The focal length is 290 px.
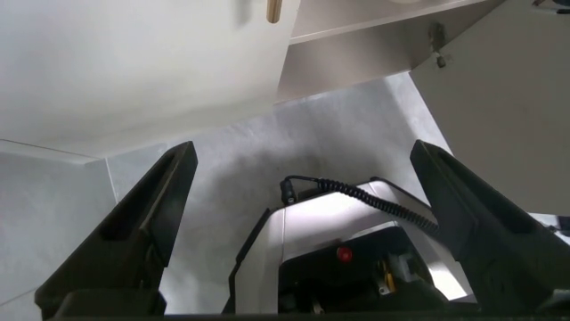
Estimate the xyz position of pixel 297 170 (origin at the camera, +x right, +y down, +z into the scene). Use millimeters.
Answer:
(34, 18, 778)

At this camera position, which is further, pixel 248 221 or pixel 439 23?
pixel 248 221

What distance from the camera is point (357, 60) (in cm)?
69.9

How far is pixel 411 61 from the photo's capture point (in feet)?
2.275

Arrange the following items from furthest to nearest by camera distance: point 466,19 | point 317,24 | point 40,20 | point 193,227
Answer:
1. point 193,227
2. point 466,19
3. point 317,24
4. point 40,20

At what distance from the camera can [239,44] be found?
280mm

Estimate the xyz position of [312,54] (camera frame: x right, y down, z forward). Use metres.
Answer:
(0.065, -0.256, 0.682)

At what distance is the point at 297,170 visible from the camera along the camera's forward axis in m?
0.778

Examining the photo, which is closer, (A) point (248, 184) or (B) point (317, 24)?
(B) point (317, 24)

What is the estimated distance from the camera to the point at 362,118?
2.600 ft

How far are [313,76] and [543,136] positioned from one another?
0.447m

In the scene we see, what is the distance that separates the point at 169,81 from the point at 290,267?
1.292ft

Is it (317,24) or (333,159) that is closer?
(317,24)

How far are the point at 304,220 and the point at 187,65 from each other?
1.198 ft

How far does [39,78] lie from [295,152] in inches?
23.48

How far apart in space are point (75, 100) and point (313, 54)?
526 millimetres

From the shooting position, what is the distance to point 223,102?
0.430 meters

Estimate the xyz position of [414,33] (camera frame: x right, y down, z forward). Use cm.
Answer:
(29.6, -29.6, 65.5)

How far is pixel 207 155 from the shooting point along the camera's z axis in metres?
0.747

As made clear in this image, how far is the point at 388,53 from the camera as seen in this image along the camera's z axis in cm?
70.9

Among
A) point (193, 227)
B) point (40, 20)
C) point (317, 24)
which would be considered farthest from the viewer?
point (193, 227)

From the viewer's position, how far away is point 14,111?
0.259 meters
